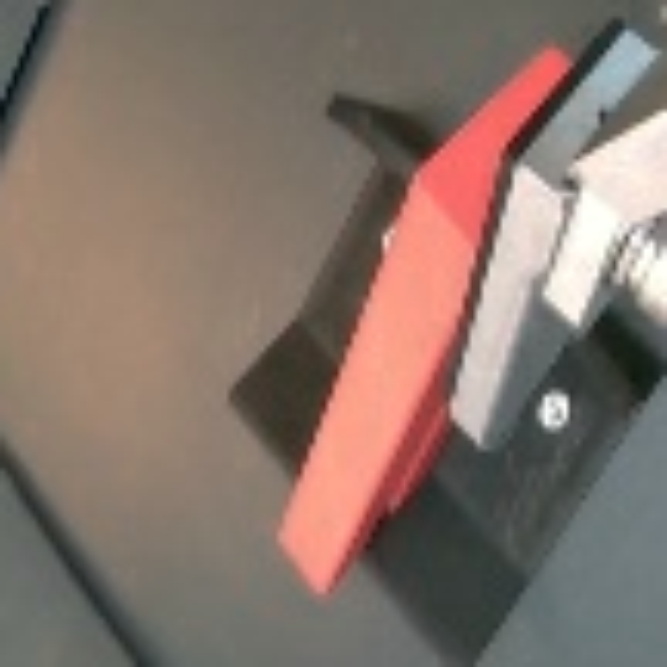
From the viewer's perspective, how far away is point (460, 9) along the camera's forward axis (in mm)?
375

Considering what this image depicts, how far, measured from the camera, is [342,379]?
0.940 ft

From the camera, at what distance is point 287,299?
41.0 cm

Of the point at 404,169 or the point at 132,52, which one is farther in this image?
the point at 132,52

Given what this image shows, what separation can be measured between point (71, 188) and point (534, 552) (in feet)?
0.797

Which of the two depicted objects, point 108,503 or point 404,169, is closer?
point 404,169

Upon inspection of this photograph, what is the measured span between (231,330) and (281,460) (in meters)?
0.064

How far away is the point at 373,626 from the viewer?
15.92 inches

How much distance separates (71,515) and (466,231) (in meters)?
0.293

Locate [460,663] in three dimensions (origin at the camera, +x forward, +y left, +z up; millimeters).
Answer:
(353, -44, -89)

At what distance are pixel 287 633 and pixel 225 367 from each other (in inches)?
3.57

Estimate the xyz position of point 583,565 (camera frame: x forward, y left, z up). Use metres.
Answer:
(0.371, -0.092, -0.064)

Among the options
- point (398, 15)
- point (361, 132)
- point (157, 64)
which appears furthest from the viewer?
point (157, 64)

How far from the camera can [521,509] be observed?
1.217ft

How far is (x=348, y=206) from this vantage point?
1.302ft

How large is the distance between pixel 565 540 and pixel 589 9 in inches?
5.76

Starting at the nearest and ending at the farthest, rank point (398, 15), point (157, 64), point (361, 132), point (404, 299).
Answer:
point (404, 299) → point (361, 132) → point (398, 15) → point (157, 64)

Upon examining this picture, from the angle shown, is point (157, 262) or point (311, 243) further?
point (157, 262)

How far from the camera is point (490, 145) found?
247mm

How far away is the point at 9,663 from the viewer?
43.5 cm

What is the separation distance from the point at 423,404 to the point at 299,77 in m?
0.163

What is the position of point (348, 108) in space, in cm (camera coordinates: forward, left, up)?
(31.9, -0.5, 5.6)

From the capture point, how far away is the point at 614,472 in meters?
0.365
